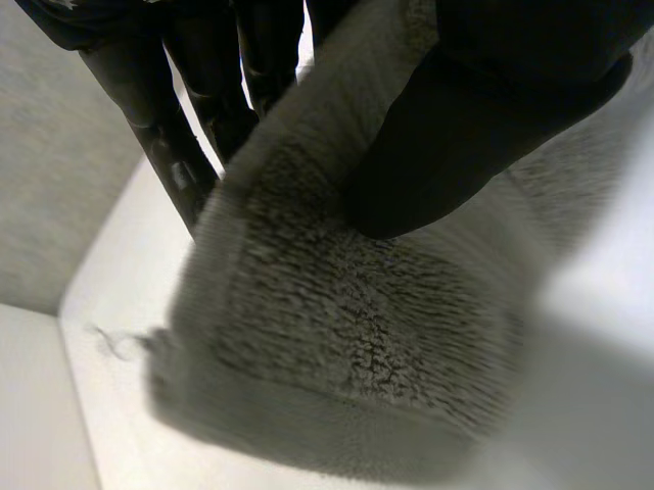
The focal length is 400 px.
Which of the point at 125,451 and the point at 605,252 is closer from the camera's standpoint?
the point at 605,252

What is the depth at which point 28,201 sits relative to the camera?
24.21 inches

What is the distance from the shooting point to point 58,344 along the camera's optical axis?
593 mm

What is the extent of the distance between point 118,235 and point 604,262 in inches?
24.79

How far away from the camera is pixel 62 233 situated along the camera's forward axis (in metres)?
0.658

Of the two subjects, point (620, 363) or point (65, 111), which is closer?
point (620, 363)

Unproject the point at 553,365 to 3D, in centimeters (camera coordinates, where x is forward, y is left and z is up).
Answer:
(19.6, -11.1, -5.8)

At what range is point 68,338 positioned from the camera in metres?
0.595

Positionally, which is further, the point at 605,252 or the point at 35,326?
the point at 35,326

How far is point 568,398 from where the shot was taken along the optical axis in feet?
0.620

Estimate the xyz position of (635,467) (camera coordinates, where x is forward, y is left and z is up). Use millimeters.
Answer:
(170, -131, -94)

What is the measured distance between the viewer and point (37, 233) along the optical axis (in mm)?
636

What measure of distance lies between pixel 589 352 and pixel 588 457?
47mm

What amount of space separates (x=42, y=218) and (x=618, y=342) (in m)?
0.747

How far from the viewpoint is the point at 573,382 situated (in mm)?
190

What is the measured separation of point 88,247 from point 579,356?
73.1cm

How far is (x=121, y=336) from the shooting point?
18.84 inches

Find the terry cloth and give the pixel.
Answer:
(347, 327)
